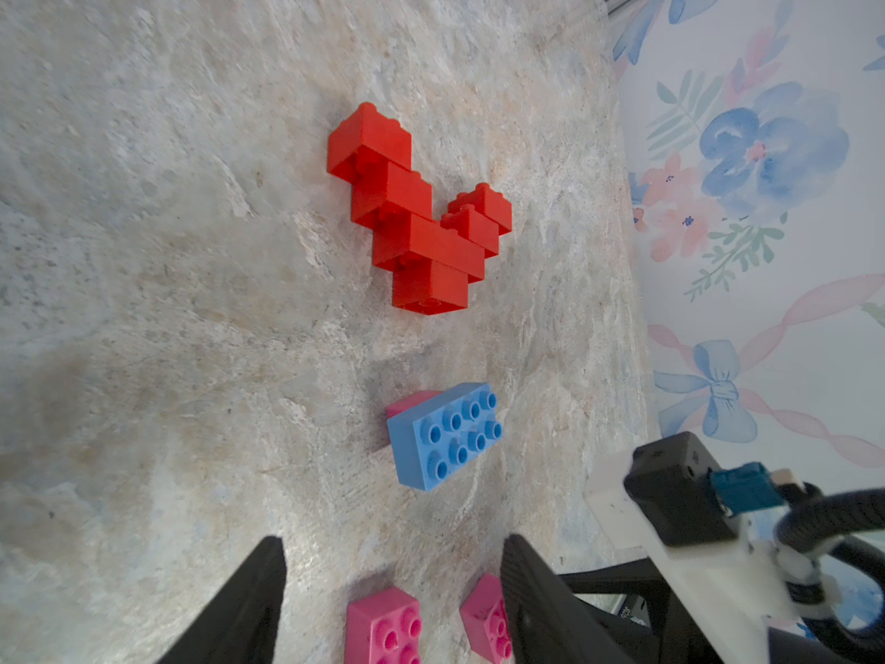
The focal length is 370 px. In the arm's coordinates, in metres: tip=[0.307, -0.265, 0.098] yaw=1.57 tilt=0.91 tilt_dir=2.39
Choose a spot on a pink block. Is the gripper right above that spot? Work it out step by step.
Pink block: pixel (382, 616)
Where the gripper would land: (265, 490)
Offset right in the picture: about 0.053 m
Offset up in the picture: about -0.057 m
Picture right, in the arm's axes = (cos(yaw), sin(yaw)) = (cos(1.57), sin(1.57)) = (0.001, 1.000)
Picture up, in the arm's axes = (-sin(yaw), cos(yaw)) = (-1.000, 0.001)
Move = offset right * picture right + offset up * picture up = 0.053 * (0.001, 1.000) + (-0.057) * (-1.000, 0.001) = (0.057, 0.053) m
New position = tip + move = (0.307, -0.265) + (0.057, 0.053) = (0.364, -0.212) m
Distance to move = sqrt(0.057^2 + 0.053^2) = 0.078 m
Lined up (within 0.02 m)? 0.078 >= 0.02, so no
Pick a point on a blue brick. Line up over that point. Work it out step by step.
Blue brick: pixel (437, 434)
Where the gripper would land: (265, 490)
Offset right in the picture: about 0.065 m
Offset up in the picture: about 0.020 m
Picture right, in the arm's axes = (cos(yaw), sin(yaw)) = (cos(1.57), sin(1.57)) = (0.001, 1.000)
Picture up, in the arm's axes = (-sin(yaw), cos(yaw)) = (-1.000, 0.001)
Move = offset right * picture right + offset up * picture up = 0.065 * (0.001, 1.000) + 0.020 * (-1.000, 0.001) = (-0.020, 0.065) m
New position = tip + move = (0.307, -0.265) + (-0.020, 0.065) = (0.287, -0.200) m
Distance to move = sqrt((-0.020)^2 + 0.065^2) = 0.068 m
Lined up before moving (within 0.02 m)? 0.068 >= 0.02, so no
